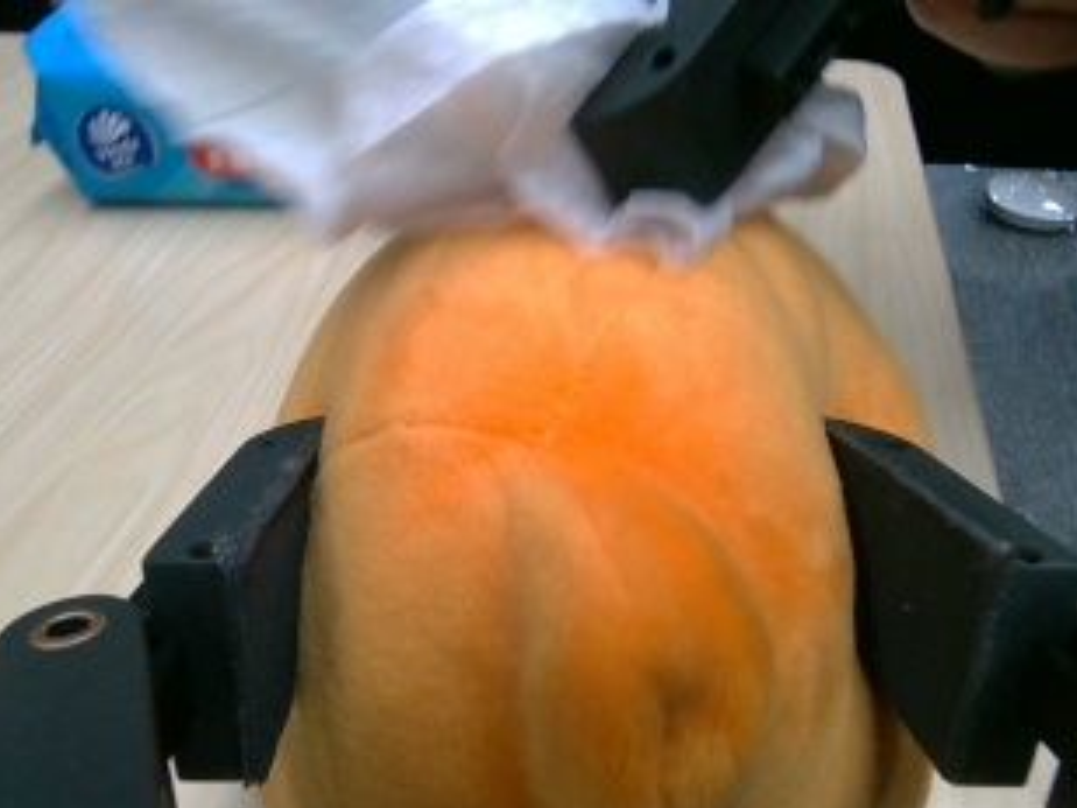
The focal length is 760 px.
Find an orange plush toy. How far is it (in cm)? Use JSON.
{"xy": [582, 676], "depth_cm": 6.7}
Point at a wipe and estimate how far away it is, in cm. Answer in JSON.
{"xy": [393, 103], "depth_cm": 8.0}
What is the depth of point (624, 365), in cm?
7.6
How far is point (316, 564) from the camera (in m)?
0.08
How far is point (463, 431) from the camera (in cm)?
7.6
